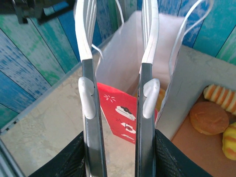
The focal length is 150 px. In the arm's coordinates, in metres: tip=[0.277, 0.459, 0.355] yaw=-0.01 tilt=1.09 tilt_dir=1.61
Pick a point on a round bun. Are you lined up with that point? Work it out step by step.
Round bun: pixel (209, 118)
Where the gripper would land, going straight down: (134, 173)
Error right in the picture ≈ 0.207 m
Error up in the picture ≈ 0.120 m
Picture right, in the arm's axes = (cos(yaw), sin(yaw)) = (cos(-0.01), sin(-0.01)) = (1.000, -0.010)
Picture up, in the arm's axes = (-sin(yaw), cos(yaw)) = (0.010, 1.000)
Move = error right × picture right + error up × picture up = 0.207 × (1.000, -0.010) + 0.120 × (0.010, 1.000) = (0.208, 0.118) m
New position = tip + move = (0.277, 0.459) + (0.208, 0.118) = (0.485, 0.577) m
Distance to move = √(0.208² + 0.118²) = 0.239 m
Lined up (within 0.02 m)? 0.239 ≥ 0.02, so no
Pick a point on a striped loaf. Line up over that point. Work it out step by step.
Striped loaf: pixel (221, 97)
Where the gripper would land, going straight down: (134, 173)
Error right in the picture ≈ 0.264 m
Error up in the picture ≈ 0.183 m
Picture right, in the arm's axes = (cos(yaw), sin(yaw)) = (cos(-0.01), sin(-0.01)) = (1.000, -0.010)
Picture up, in the arm's axes = (-sin(yaw), cos(yaw)) = (0.010, 1.000)
Move = error right × picture right + error up × picture up = 0.264 × (1.000, -0.010) + 0.183 × (0.010, 1.000) = (0.266, 0.180) m
New position = tip + move = (0.277, 0.459) + (0.266, 0.180) = (0.543, 0.639) m
Distance to move = √(0.266² + 0.180²) = 0.321 m
Lined up before moving (within 0.02 m)? 0.321 ≥ 0.02, so no
